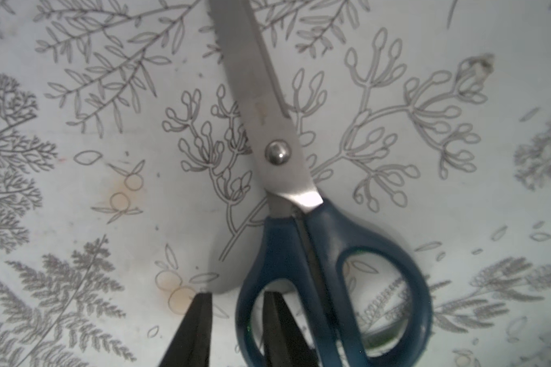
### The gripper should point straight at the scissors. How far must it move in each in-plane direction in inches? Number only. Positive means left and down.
-1.2, -1.0

